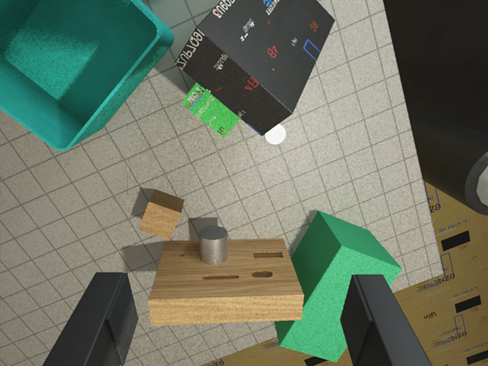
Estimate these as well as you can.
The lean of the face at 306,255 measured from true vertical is 0 degrees.
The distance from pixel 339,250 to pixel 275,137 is 13.3 cm.
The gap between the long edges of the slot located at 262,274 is 1.1 cm.
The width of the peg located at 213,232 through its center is 3.1 cm.
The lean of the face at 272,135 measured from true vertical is 90 degrees.
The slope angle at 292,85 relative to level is 49 degrees.
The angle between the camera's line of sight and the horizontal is 69 degrees.
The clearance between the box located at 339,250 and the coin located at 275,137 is 9.7 cm.
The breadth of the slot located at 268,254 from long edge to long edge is 1.2 cm.
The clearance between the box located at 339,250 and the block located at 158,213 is 15.0 cm.
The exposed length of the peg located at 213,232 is 3.0 cm.
